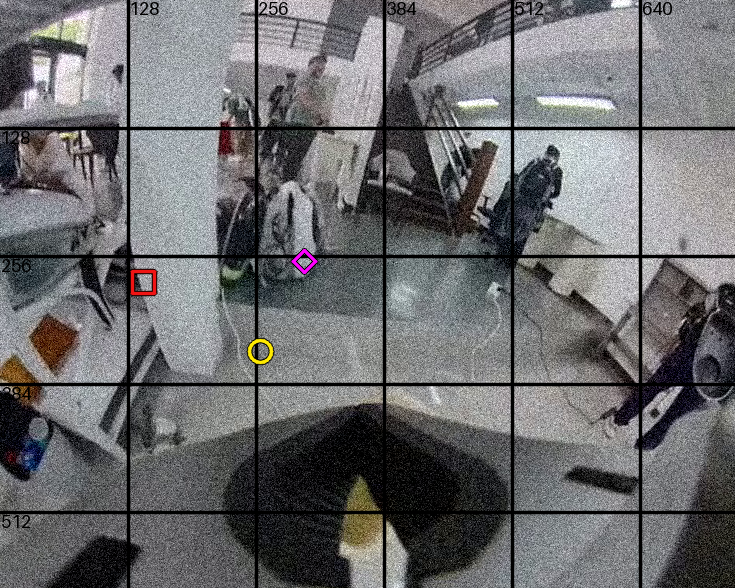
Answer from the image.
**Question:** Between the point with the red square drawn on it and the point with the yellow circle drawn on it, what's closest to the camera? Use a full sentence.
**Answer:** The point with the red square drawn on it and the point with the yellow circle drawn on it differ in depth, and the closer of them is the point with the red square drawn on it.

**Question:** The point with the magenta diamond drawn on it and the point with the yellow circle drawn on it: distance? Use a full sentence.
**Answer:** The segment joining the point with the magenta diamond drawn on it and the point with the yellow circle drawn on it has a length of 47.8 cm.

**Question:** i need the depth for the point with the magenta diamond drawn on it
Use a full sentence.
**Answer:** From where the picture was taken, the point with the magenta diamond drawn on it is about 108.8 cm away.

